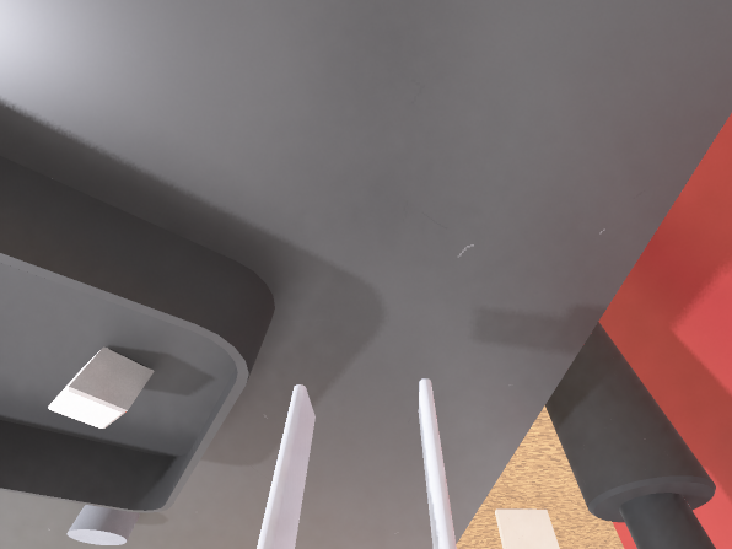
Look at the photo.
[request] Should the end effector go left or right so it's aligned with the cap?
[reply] The answer is left.
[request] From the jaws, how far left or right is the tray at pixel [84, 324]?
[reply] About 13.3 centimetres left, I think.
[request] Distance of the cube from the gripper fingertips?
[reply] Roughly 13.1 centimetres.
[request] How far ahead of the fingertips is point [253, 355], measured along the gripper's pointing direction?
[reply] 2.0 centimetres from the fingertips.
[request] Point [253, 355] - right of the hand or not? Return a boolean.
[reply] False
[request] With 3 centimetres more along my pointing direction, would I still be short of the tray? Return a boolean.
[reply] True
